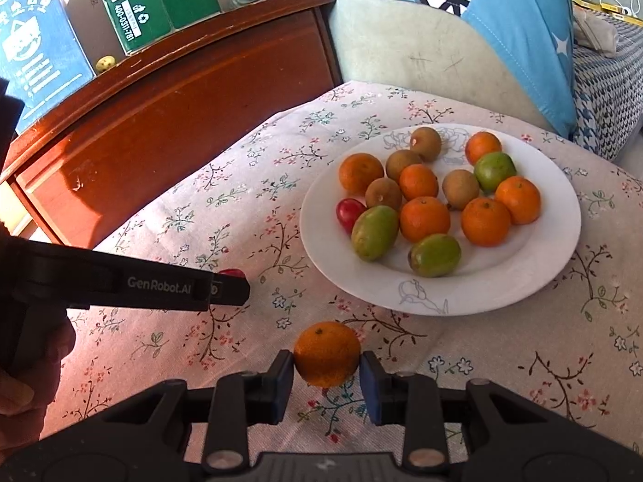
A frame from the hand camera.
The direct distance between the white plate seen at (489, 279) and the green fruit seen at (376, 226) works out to 7 centimetres.
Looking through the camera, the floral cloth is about 14 centimetres away.
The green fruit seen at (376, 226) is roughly 3 centimetres across.
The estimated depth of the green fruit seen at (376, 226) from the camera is 20 centimetres.
